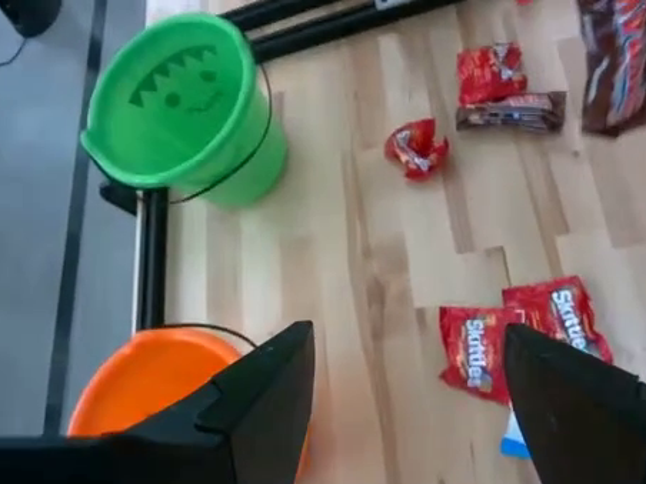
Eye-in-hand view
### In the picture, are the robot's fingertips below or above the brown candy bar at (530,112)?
The robot's fingertips appear below the brown candy bar at (530,112) in the picture.

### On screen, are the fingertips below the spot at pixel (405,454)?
No.

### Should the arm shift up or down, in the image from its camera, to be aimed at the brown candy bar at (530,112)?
Direction: up.

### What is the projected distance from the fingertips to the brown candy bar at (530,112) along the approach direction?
Close to 34.8 cm.

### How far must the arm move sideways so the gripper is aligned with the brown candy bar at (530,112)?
Close to 13.7 cm to the right.

